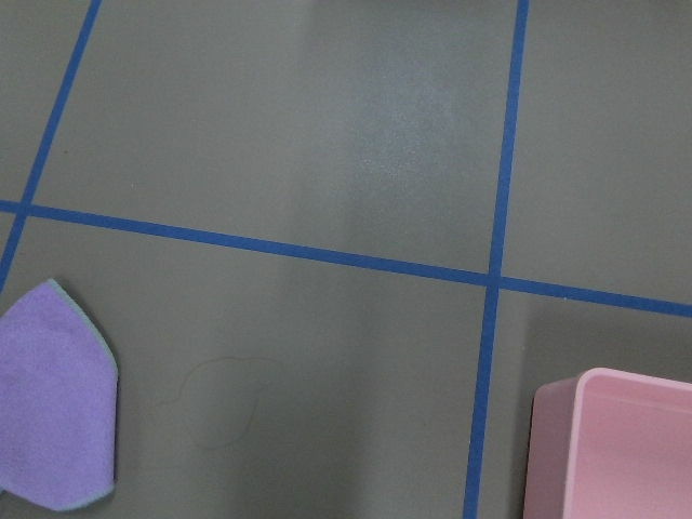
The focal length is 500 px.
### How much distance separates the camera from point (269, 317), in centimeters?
40.0 centimeters

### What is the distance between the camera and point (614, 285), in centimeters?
39.5 centimeters

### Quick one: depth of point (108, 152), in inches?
17.3 inches

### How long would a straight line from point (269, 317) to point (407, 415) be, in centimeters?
13.1 centimeters

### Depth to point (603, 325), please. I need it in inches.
15.3 inches

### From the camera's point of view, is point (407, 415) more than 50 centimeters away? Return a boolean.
false

